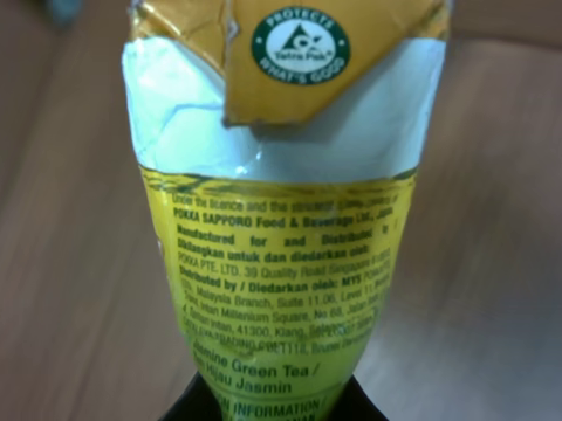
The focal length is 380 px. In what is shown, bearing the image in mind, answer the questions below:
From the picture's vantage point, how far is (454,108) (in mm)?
291

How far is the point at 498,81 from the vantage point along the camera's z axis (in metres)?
0.285

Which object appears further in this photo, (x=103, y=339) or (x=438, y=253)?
(x=103, y=339)

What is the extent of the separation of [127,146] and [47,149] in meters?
0.099

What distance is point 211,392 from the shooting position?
6.1 centimetres

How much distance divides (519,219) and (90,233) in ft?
1.197

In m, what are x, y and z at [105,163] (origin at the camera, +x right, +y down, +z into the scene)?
(-0.173, -0.047, 0.370)

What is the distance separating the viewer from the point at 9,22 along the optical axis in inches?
14.13

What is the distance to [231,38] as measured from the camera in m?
0.060

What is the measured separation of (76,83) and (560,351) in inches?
18.94

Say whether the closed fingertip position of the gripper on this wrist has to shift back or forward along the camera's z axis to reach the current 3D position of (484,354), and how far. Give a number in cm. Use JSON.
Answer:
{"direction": "forward", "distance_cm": 16.8}

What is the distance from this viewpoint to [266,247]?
61mm

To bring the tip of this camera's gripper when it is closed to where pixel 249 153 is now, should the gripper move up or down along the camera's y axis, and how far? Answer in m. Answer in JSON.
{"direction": "up", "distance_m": 0.044}

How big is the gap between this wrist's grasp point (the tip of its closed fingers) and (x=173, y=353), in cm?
26.2

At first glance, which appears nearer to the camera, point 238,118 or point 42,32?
point 238,118

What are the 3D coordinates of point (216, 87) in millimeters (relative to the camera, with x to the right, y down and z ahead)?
(-10, -20, 61)

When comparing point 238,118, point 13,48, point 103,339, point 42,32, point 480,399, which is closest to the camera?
point 238,118

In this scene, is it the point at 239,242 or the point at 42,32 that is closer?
the point at 239,242

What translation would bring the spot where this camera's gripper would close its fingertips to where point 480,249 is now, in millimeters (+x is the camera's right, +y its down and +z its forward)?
(144, -6, 178)

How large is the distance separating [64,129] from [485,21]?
39.8cm

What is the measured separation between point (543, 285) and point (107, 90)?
0.414 metres

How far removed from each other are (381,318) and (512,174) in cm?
14.1

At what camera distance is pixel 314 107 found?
0.061m

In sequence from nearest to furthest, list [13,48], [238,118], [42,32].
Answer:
[238,118]
[13,48]
[42,32]

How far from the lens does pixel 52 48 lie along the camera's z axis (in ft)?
1.330

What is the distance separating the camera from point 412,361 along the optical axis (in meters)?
0.274

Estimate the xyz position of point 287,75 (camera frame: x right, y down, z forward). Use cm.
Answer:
(0.1, -2.1, 6.0)
